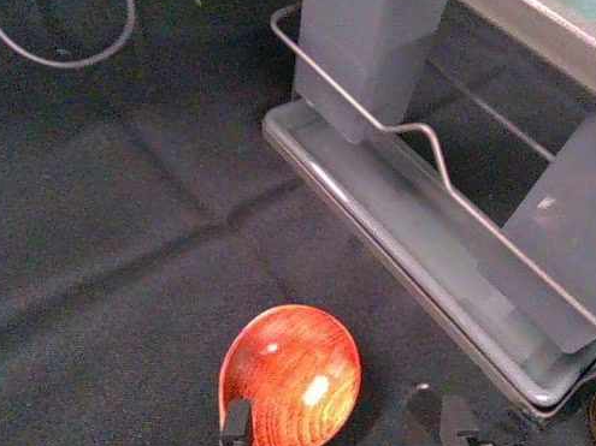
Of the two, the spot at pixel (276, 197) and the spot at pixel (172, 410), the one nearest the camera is the spot at pixel (172, 410).
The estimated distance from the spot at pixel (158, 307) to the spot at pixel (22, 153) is 15 centimeters.
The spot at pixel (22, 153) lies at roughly 31 centimeters from the camera.
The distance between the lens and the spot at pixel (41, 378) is 24 centimeters.
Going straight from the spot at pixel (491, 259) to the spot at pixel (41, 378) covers 23 centimeters.
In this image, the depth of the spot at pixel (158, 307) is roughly 26 centimeters.
